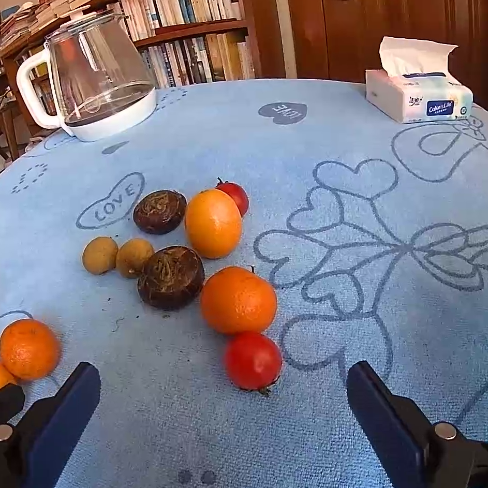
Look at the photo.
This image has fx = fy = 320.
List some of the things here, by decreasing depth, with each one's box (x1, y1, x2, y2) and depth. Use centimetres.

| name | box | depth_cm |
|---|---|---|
| book | [205, 34, 226, 81] | 92.7 |
| glass kettle | [17, 12, 156, 141] | 37.0 |
| tissue box | [365, 69, 473, 123] | 27.1 |
| dark brown mushroom | [133, 190, 187, 234] | 23.1 |
| red tomato | [215, 178, 249, 216] | 22.5 |
| small brown longan | [82, 236, 119, 275] | 21.3 |
| small brown longan | [116, 238, 154, 278] | 20.3 |
| orange fruit | [184, 188, 242, 259] | 19.2 |
| dark brown mushroom | [137, 246, 205, 310] | 18.4 |
| orange fruit | [200, 266, 277, 334] | 15.3 |
| red tomato | [224, 331, 282, 390] | 13.9 |

